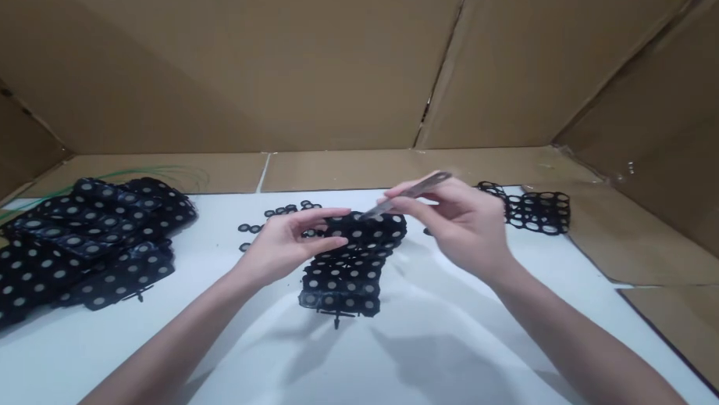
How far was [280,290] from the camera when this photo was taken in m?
0.322

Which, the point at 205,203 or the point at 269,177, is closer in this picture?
the point at 205,203

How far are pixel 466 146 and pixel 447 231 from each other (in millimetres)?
514

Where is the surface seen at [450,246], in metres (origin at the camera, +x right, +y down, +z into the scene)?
(0.063, 0.040, 0.182)

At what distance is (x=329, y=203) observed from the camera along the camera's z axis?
44.6cm

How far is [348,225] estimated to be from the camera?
26.1 centimetres

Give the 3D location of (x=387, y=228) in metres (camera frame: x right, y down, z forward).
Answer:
(0.031, 0.039, 0.287)

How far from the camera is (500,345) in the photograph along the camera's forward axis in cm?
29.4

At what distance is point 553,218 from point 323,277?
0.397 metres

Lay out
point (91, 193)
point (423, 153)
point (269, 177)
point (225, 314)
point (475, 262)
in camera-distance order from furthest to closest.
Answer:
1. point (423, 153)
2. point (269, 177)
3. point (91, 193)
4. point (225, 314)
5. point (475, 262)

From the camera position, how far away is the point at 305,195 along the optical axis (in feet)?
1.506

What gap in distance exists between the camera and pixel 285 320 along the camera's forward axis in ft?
0.970

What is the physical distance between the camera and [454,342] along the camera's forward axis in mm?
292

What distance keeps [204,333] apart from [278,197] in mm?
294

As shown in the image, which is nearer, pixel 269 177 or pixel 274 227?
pixel 274 227

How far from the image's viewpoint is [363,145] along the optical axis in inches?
22.87

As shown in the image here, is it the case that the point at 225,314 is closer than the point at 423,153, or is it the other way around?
the point at 225,314

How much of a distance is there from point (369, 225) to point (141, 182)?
0.369m

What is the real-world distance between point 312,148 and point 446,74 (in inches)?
13.12

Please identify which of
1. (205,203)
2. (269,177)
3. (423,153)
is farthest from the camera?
(423,153)

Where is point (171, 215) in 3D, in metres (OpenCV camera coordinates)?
(-0.286, 0.027, 0.356)

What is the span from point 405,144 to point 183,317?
0.561 metres

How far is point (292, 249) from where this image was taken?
0.216 metres
